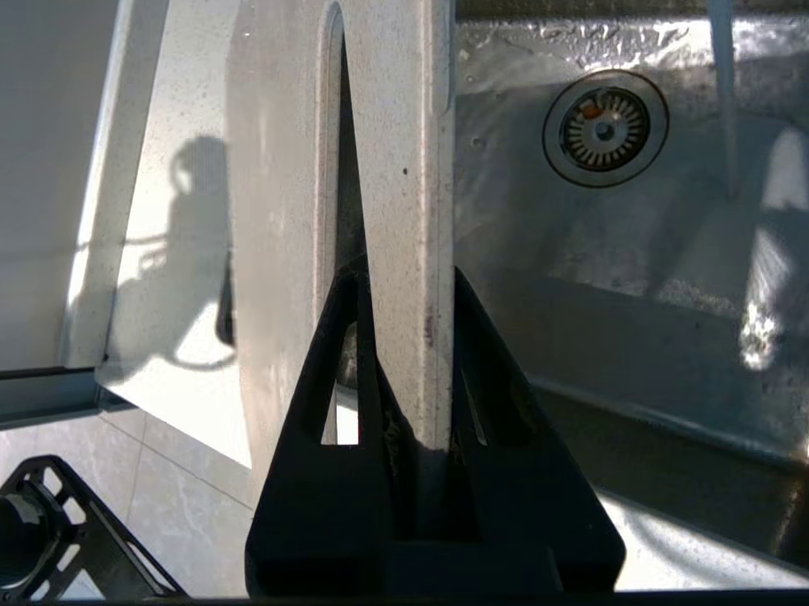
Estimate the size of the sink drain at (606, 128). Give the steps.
Real size ≈ 11.4 cm
Edge pixels: (606, 72), (606, 186)
Size in the image = 186 − 72 = 114 px
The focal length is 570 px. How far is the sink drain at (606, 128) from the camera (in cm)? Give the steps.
Depth = focal length × real size ÷ size in the image = 570 × 11.4 ÷ 114 = 57.0 cm
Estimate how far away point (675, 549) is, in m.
0.353
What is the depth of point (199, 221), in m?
0.567
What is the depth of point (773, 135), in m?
0.488
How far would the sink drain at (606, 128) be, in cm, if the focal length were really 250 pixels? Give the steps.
Depth = focal length × real size ÷ size in the image = 250 × 11.4 ÷ 114 = 25.0 cm
